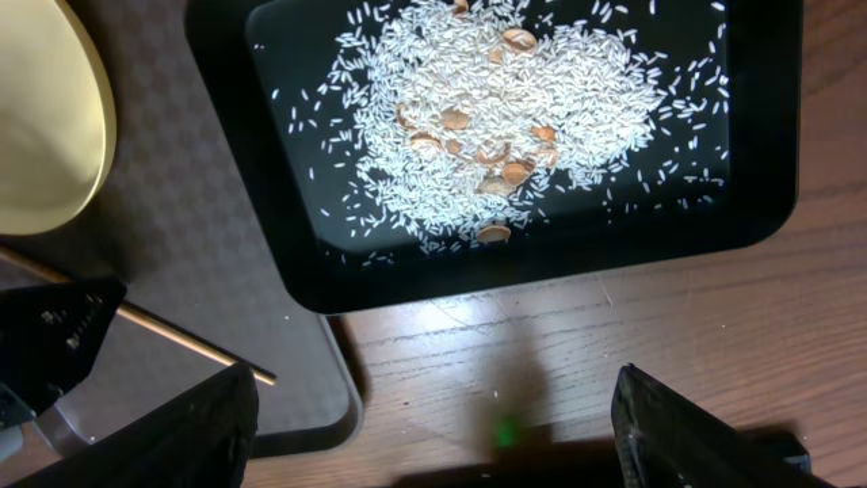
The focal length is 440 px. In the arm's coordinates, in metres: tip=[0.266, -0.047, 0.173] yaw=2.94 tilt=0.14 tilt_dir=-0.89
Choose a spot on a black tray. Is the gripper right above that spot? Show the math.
Black tray: pixel (594, 239)
Going straight down, the gripper lands at: (463, 199)
Error right in the picture ≈ 0.078 m
Error up in the picture ≈ -0.021 m
Picture right, in the arm's axes = (cos(yaw), sin(yaw)) = (cos(2.94), sin(2.94)) = (-0.980, 0.200)
Picture up, in the arm's axes = (-sin(yaw), cos(yaw)) = (-0.200, -0.980)
Move = error right · picture right + error up · picture up = 0.078 · (-0.980, 0.200) + (-0.021) · (-0.200, -0.980) = (-0.072, 0.036) m
New position = tip + move = (0.266, -0.047) + (-0.072, 0.036) = (0.194, -0.011) m
Distance to move = √((-0.072)² + 0.036²) = 0.080 m
Lined up (within 0.02 m)? 0.080 ≥ 0.02, so no
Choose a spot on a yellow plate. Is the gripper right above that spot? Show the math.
Yellow plate: pixel (58, 122)
Going straight down, the gripper lands at: (463, 199)
Error right in the picture ≈ -0.265 m
Error up in the picture ≈ 0.043 m
Picture right, in the arm's axes = (cos(yaw), sin(yaw)) = (cos(2.94), sin(2.94)) = (-0.980, 0.200)
Picture up, in the arm's axes = (-sin(yaw), cos(yaw)) = (-0.200, -0.980)
Move = error right · picture right + error up · picture up = -0.265 · (-0.980, 0.200) + 0.043 · (-0.200, -0.980) = (0.251, -0.095) m
New position = tip + move = (0.266, -0.047) + (0.251, -0.095) = (0.517, -0.142) m
Distance to move = √(0.251² + (-0.095)²) = 0.268 m
Lined up (within 0.02 m)? 0.268 ≥ 0.02, so no
